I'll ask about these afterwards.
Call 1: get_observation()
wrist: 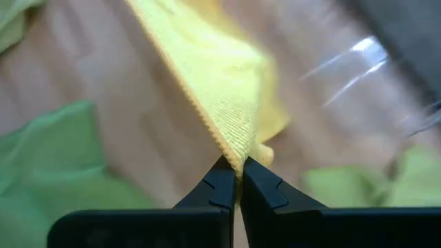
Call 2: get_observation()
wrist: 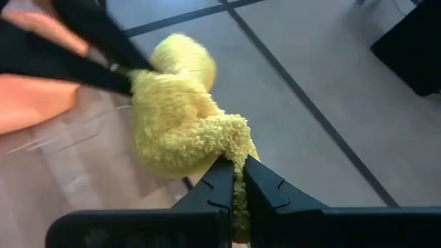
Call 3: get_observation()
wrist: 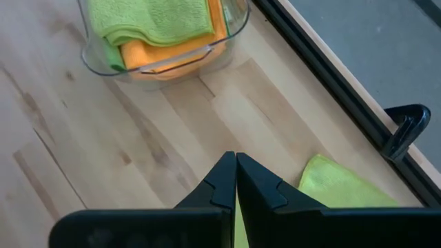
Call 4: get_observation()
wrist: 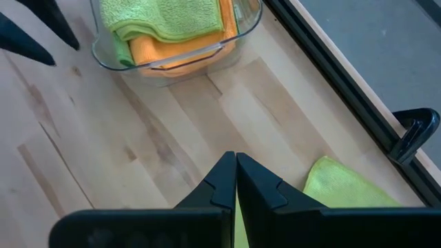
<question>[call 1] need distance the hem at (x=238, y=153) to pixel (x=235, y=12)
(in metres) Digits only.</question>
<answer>0.351</answer>
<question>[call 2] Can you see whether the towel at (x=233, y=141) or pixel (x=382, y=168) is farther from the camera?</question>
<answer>pixel (x=382, y=168)</answer>
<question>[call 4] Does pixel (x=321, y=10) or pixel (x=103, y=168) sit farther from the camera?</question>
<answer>pixel (x=321, y=10)</answer>
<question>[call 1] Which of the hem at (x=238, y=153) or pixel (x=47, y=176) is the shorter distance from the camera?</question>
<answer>hem at (x=238, y=153)</answer>
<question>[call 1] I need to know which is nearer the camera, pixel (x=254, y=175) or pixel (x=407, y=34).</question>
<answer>pixel (x=254, y=175)</answer>
